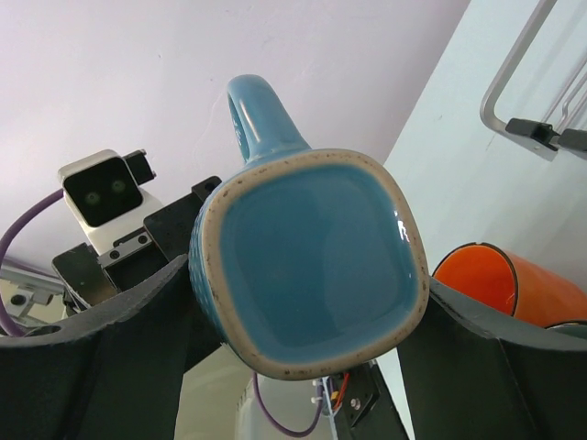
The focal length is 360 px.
(1) Range to point (x=400, y=33)? Tell me briefly.
Solution: That's 26 inches.
(2) Of point (x=140, y=181) and point (x=149, y=125), which has the smaller depth? Tell me briefly.
Solution: Point (x=140, y=181).
(3) Say the depth of point (x=508, y=228). Tell me briefly.
Solution: It's roughly 14 inches from the lens.
